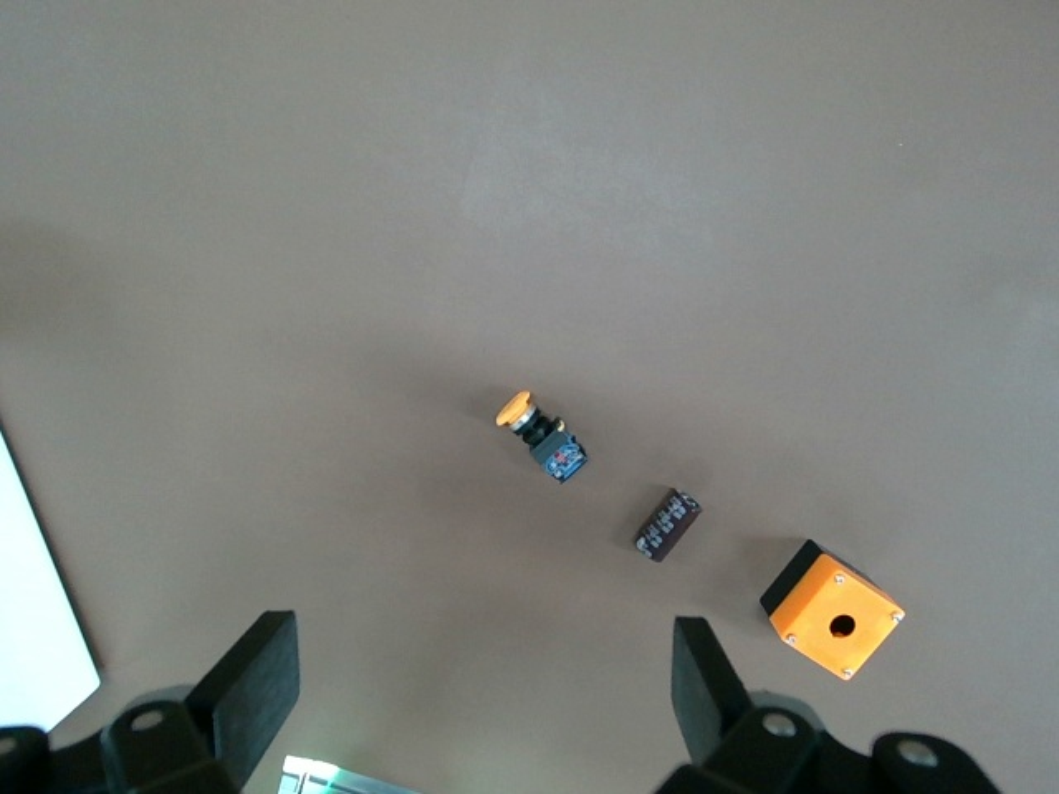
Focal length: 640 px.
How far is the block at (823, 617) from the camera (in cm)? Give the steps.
True span ≈ 8.2 cm
Opposite edges: (798, 649), (860, 572)
Span in the image = √((860 − 798)² + (649 − 572)²) = 99 px
Distance from the camera = focal length × true span ÷ span in the image = 640 × 8.2 ÷ 99 = 53.0 cm
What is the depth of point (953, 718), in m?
0.604
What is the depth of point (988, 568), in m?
0.574
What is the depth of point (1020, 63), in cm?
49.3
